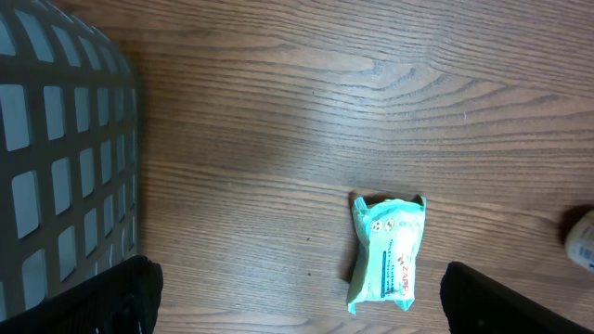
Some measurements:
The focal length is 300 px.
Q: How much do the fingers need to go left or right to get in line with the teal packet located at (389, 250) in cm? No need to be exact. Positive means right.
A: +9
Q: In this picture, how far from the camera is the teal packet located at (389, 250) in cm? No need to be exact.
A: 29
